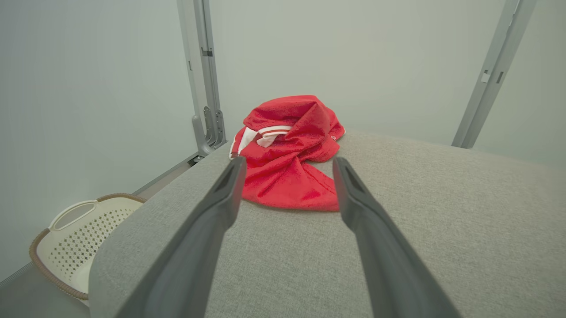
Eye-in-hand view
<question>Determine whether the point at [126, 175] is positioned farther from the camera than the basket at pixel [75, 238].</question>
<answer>yep</answer>
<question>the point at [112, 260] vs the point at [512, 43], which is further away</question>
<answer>the point at [512, 43]</answer>
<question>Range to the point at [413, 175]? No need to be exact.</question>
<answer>roughly 34cm</answer>
